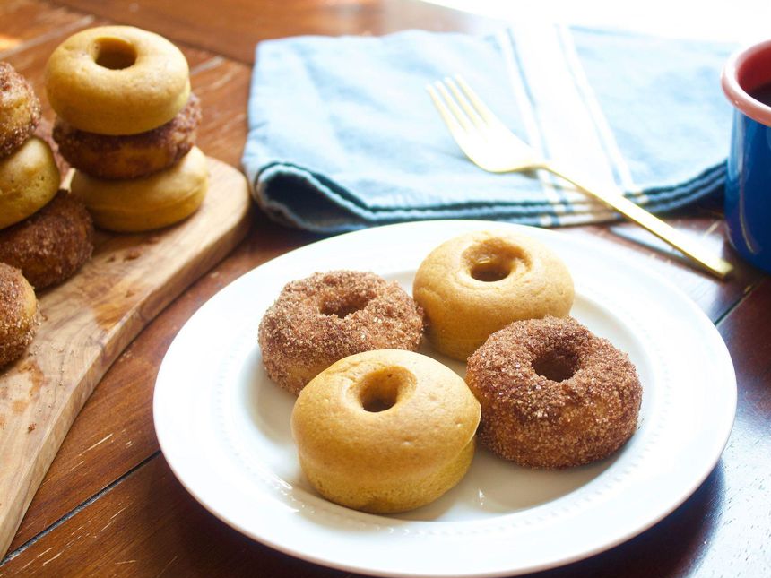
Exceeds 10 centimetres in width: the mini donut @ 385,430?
No
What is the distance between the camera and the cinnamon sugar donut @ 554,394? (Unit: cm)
49.7 centimetres
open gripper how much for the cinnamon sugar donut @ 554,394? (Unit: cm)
6.6 centimetres
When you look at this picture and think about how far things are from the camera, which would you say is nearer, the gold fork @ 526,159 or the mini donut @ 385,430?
The mini donut
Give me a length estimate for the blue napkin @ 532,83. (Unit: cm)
26.5 centimetres
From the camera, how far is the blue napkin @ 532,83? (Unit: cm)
77.1 centimetres
